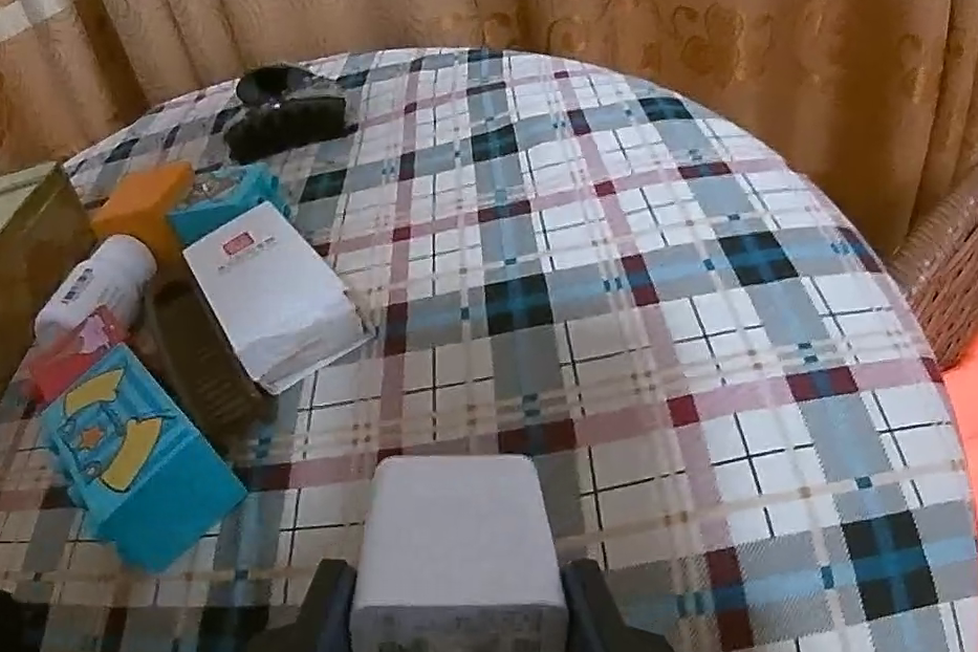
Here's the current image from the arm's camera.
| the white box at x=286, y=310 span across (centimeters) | 4.0 |
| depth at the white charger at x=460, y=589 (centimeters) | 10.4 |
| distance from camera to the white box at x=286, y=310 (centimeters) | 19.2 |
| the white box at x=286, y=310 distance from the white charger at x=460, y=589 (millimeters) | 119 |
